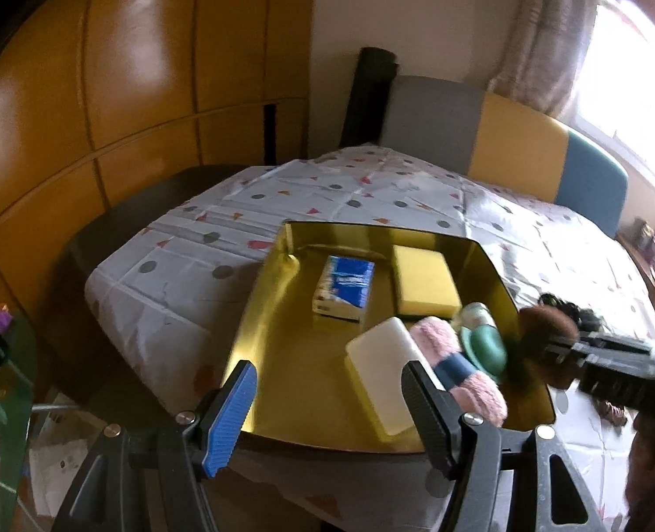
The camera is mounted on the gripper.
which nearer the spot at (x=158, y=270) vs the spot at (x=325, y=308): The spot at (x=325, y=308).
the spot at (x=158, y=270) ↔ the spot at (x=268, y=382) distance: 25cm.
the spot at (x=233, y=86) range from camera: 83cm.
